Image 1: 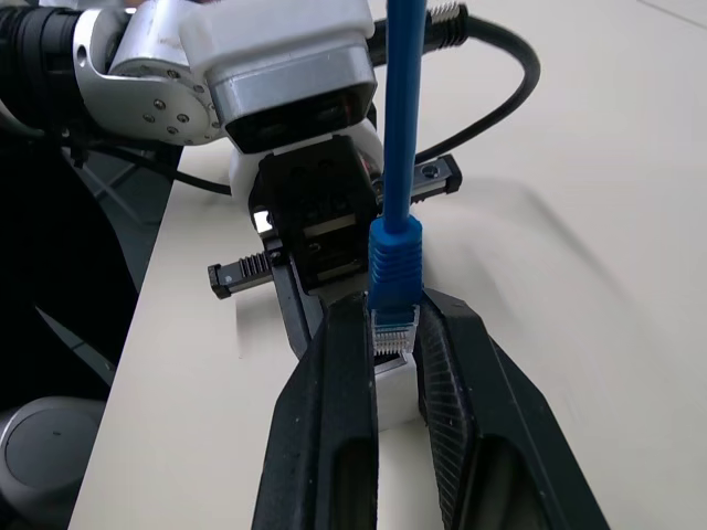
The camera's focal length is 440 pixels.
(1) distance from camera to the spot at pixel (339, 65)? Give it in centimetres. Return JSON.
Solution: {"value_cm": 10.1}
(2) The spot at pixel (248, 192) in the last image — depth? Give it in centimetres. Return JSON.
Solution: {"value_cm": 16.6}
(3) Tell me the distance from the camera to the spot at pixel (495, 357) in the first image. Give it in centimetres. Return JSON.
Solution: {"value_cm": 6.9}
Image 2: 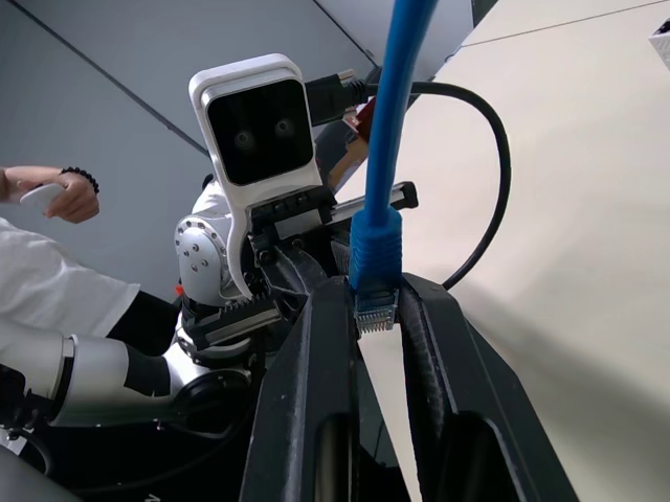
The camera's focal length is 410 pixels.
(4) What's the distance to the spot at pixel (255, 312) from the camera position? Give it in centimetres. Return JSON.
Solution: {"value_cm": 20.4}
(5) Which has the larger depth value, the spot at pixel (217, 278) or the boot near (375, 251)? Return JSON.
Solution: {"value": "spot at pixel (217, 278)"}
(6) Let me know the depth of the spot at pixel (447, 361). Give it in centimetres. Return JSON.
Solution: {"value_cm": 6.5}
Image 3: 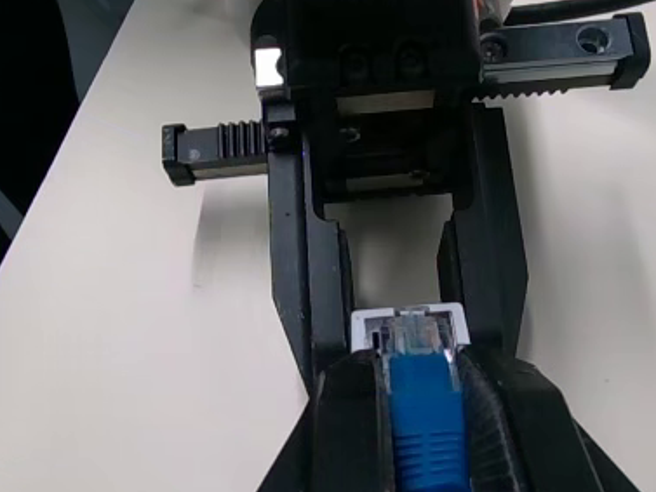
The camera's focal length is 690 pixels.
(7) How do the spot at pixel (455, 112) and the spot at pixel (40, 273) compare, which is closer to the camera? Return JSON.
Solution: {"value": "spot at pixel (455, 112)"}
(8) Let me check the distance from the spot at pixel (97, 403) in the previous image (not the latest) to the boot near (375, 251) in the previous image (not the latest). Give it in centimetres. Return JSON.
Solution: {"value_cm": 29.7}
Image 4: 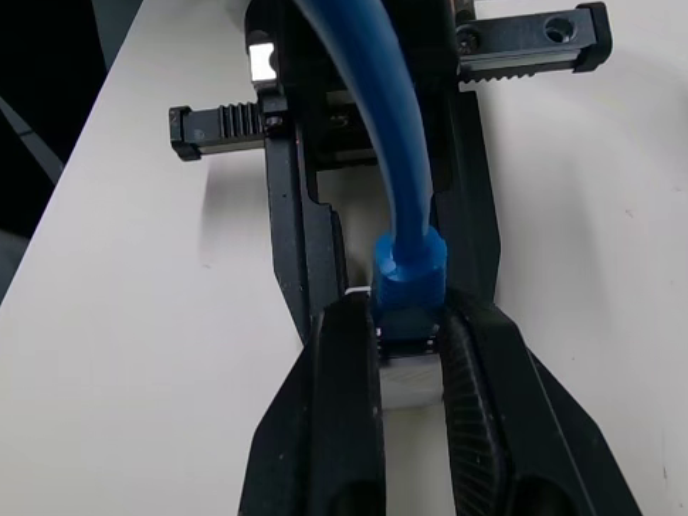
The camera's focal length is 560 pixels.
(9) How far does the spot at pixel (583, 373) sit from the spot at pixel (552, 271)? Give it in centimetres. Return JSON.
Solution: {"value_cm": 2.9}
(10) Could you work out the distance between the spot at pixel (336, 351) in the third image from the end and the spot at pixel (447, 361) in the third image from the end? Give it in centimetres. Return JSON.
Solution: {"value_cm": 1.8}
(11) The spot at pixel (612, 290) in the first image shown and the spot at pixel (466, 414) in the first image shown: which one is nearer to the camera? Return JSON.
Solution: {"value": "spot at pixel (466, 414) in the first image shown"}
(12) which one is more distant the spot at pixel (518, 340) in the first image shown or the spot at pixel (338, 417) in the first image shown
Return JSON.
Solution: {"value": "spot at pixel (518, 340) in the first image shown"}
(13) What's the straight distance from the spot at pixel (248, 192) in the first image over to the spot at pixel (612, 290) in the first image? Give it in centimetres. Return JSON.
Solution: {"value_cm": 15.2}
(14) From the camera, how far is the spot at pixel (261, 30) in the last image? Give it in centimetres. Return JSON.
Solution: {"value_cm": 12.3}
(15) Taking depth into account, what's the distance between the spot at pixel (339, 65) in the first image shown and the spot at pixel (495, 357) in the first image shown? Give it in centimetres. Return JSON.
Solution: {"value_cm": 7.4}
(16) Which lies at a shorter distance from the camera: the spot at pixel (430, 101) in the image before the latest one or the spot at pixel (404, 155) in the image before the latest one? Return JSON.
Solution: {"value": "spot at pixel (430, 101) in the image before the latest one"}
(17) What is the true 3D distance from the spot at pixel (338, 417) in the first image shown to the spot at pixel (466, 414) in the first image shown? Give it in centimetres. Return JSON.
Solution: {"value_cm": 1.8}
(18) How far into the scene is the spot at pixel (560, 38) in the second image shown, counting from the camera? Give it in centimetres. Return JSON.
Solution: {"value_cm": 43.4}
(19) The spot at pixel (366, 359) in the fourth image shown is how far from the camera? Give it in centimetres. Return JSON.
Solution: {"value_cm": 7.3}
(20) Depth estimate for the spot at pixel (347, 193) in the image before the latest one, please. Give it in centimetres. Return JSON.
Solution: {"value_cm": 17.7}
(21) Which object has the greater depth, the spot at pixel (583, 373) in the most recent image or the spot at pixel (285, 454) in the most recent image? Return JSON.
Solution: {"value": "spot at pixel (583, 373) in the most recent image"}
